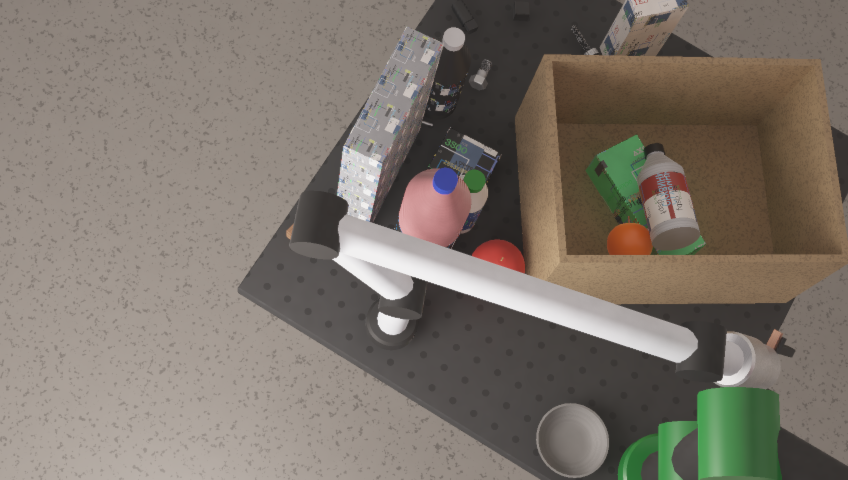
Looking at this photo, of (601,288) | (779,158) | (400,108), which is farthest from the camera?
(779,158)

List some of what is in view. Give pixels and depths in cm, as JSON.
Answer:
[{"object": "bowl", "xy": [572, 440], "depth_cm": 171.1}]

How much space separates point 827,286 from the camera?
261.0 centimetres

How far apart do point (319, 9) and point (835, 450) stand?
146.3 cm

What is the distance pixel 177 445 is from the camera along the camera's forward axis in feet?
7.71

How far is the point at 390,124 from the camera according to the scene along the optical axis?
1.51 metres

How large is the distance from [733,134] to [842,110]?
0.99m

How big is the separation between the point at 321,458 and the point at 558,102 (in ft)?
3.15

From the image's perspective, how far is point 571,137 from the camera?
73.08 inches

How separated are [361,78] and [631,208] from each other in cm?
102.8

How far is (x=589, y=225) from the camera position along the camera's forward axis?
5.955ft

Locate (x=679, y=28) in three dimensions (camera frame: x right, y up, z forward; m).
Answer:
(0.590, 0.489, 2.763)

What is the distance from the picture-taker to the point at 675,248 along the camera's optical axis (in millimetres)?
1719

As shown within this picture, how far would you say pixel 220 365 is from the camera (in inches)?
94.78

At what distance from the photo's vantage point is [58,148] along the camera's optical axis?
2.51 meters

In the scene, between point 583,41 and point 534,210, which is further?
point 583,41

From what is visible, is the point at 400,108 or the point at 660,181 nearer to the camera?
the point at 400,108

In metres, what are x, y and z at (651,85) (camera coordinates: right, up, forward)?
(0.331, 0.225, 1.738)
